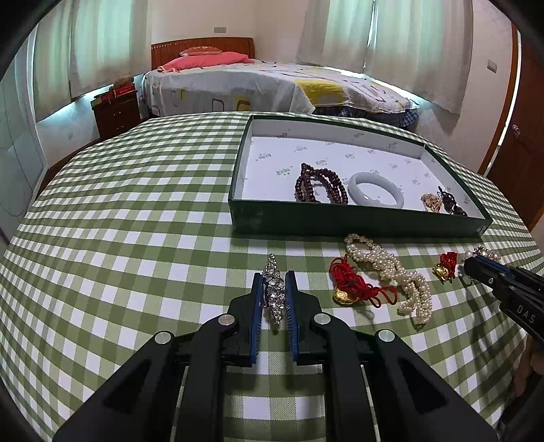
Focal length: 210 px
- distance from camera to point (415, 191): 9 inches.
- range to point (346, 302): 5 inches.
- camera-to-point (269, 397) distance: 3 inches.
- farther item, point (241, 61) vs point (125, 297): Point (241, 61).
- line length point (241, 61) to point (346, 302): 93 inches.
- farthest of point (129, 262) and point (264, 102): Point (264, 102).
